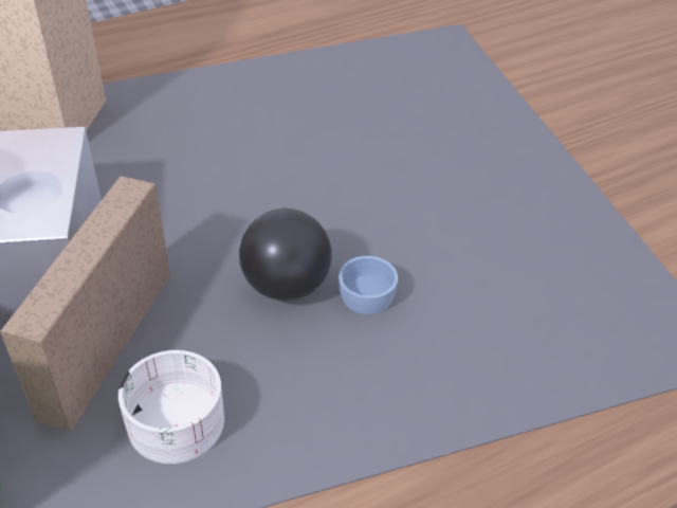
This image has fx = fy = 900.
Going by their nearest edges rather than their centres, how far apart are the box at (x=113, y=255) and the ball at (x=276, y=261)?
Roughly 47 millimetres
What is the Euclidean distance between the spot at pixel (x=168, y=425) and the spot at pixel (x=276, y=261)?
Roughly 111 millimetres
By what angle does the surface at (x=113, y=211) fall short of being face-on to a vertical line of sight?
Roughly 0 deg
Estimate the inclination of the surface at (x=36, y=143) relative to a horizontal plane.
Roughly 0 deg
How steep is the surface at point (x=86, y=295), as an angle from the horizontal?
Roughly 90 deg
